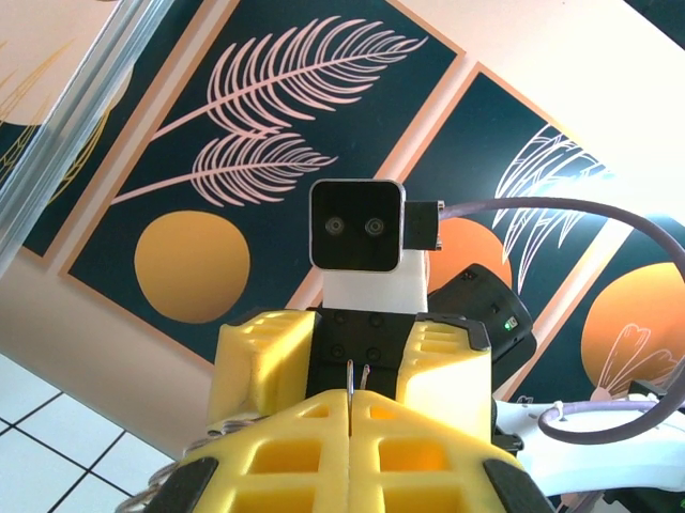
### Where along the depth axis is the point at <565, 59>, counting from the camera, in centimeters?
64.3 centimeters, roughly.

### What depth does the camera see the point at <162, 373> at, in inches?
Roughly 26.1 inches.

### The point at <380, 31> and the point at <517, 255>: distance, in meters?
It comes to 0.405 meters.

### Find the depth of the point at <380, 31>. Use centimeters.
About 62.7 centimeters.

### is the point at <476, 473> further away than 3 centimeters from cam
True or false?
True.

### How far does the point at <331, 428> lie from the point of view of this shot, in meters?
0.073 meters.

